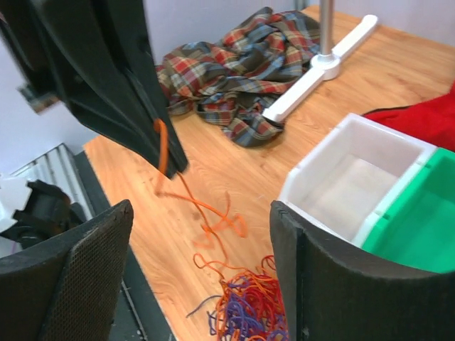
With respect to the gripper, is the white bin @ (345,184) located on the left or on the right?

The white bin @ (345,184)? right.

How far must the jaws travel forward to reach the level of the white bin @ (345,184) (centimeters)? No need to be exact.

That'd be 20cm.

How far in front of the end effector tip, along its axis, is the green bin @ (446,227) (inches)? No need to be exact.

Approx. 4in.

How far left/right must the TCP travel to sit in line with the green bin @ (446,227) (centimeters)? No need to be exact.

About 30cm right.

